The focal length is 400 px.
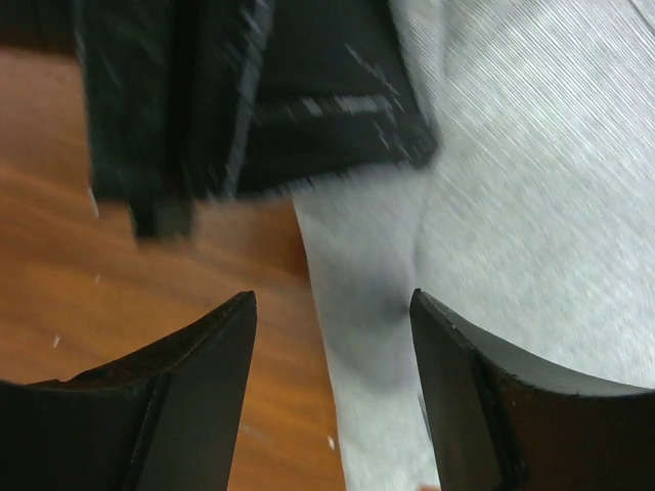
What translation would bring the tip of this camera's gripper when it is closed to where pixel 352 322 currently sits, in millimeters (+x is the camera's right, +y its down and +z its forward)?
(9, 14, 33)

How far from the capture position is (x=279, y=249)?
174 millimetres

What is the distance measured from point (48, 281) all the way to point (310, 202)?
0.426ft

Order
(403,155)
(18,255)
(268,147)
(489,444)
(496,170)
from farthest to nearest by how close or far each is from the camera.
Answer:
(18,255) → (496,170) → (403,155) → (268,147) → (489,444)

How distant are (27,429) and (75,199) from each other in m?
0.150

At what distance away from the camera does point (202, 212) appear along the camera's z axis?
16.8 centimetres

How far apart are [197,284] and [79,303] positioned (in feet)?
0.195

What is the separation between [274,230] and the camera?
0.170 m

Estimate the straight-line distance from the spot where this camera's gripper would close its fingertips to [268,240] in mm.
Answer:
42

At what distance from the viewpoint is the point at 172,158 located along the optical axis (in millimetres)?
70

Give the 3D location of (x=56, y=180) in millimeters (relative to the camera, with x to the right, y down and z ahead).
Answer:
(-115, -29, 164)

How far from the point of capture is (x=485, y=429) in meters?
0.076

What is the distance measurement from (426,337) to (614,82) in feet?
0.378

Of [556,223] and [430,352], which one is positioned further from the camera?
[556,223]

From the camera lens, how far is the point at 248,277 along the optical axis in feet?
0.591

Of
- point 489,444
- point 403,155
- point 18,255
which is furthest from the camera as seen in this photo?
point 18,255

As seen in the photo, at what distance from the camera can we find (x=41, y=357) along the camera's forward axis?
0.203 metres

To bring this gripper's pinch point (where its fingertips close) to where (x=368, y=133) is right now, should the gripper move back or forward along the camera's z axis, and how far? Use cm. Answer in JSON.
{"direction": "back", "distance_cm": 3.6}

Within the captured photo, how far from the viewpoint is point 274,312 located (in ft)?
0.613

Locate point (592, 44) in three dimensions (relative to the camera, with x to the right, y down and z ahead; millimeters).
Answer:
(89, -72, 139)

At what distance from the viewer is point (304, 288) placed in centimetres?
18.2

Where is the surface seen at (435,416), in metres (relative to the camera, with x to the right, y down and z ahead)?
(0.028, 0.047, 0.114)

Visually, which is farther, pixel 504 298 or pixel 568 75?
pixel 504 298

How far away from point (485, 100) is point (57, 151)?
16.8cm

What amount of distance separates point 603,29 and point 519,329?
12.4cm

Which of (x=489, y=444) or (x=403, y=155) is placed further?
(x=403, y=155)

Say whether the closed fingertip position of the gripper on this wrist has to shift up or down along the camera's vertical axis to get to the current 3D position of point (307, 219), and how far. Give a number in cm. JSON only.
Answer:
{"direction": "up", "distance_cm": 3.1}
